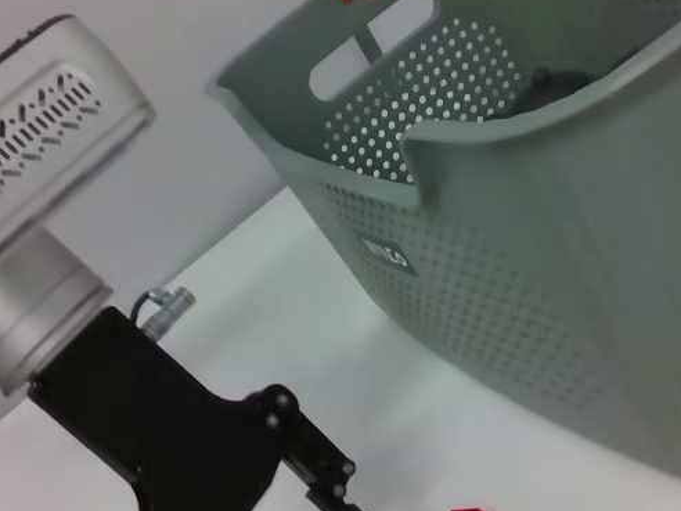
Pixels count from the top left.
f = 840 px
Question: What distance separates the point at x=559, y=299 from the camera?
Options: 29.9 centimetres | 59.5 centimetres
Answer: 29.9 centimetres

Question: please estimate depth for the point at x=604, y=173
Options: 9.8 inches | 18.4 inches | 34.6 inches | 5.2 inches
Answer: 9.8 inches

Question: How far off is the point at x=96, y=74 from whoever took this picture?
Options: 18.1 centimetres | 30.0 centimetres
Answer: 30.0 centimetres

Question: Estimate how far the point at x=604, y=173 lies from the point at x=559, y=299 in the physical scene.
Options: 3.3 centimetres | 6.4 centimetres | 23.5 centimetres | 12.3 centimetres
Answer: 6.4 centimetres

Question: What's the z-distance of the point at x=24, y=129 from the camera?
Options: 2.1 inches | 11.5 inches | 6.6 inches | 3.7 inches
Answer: 11.5 inches

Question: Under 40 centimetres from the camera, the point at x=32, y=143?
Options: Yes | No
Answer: Yes

